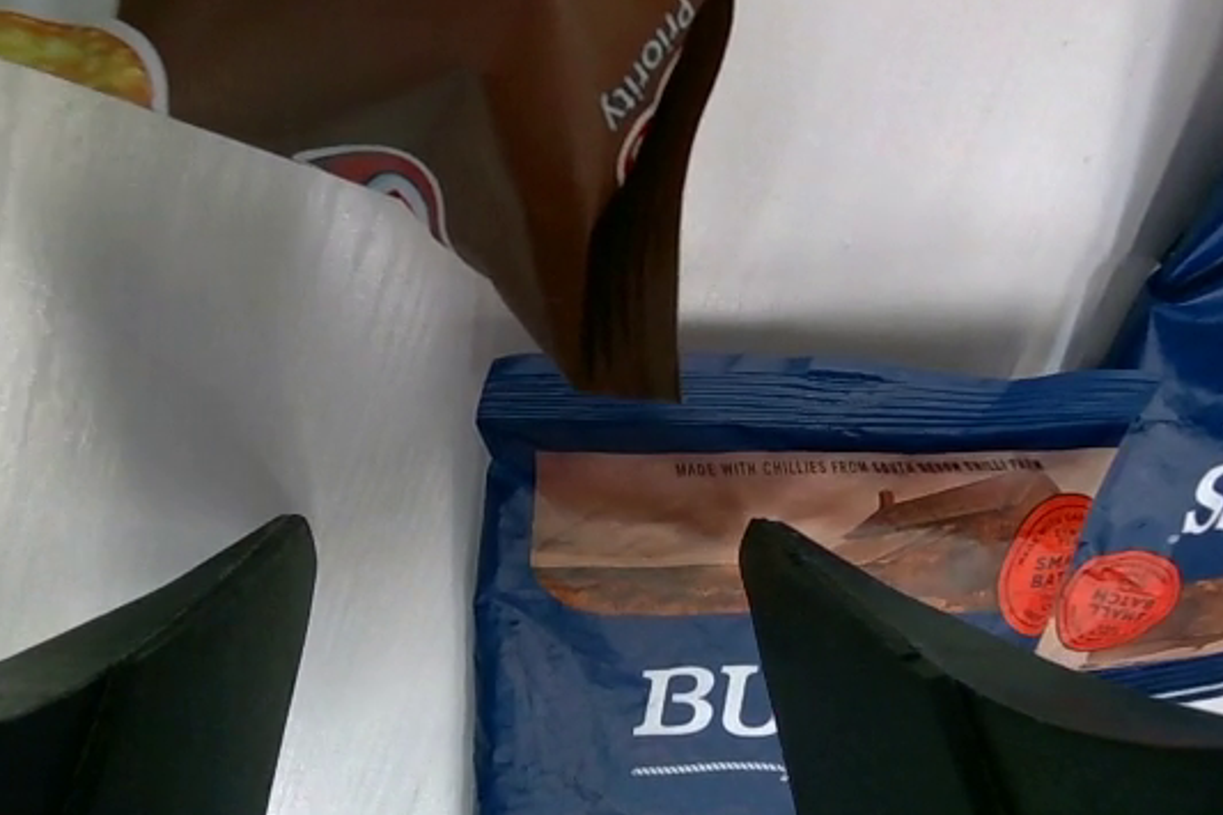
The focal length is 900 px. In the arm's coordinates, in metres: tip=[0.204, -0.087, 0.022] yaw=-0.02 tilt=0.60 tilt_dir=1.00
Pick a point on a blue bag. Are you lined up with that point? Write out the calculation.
Blue bag: at (1166, 607)
Going straight down, the gripper lands at: (519, 526)
Error right in the image ≈ 0.159 m
Error up in the image ≈ -0.043 m
Image right, in the arm's axes = (cos(yaw), sin(yaw)) = (cos(-0.02), sin(-0.02)) = (1.000, -0.020)
Image up, in the arm's axes = (-sin(yaw), cos(yaw)) = (0.020, 1.000)
Move = error right × image right + error up × image up = 0.159 × (1.000, -0.020) + (-0.043) × (0.020, 1.000) = (0.158, -0.046) m
Target = tip + move = (0.204, -0.087) + (0.158, -0.046) = (0.362, -0.133) m
Length of the move = √(0.158² + (-0.046)²) = 0.165 m
Lined up (within 0.02 m)? 0.165 ≥ 0.02, so no
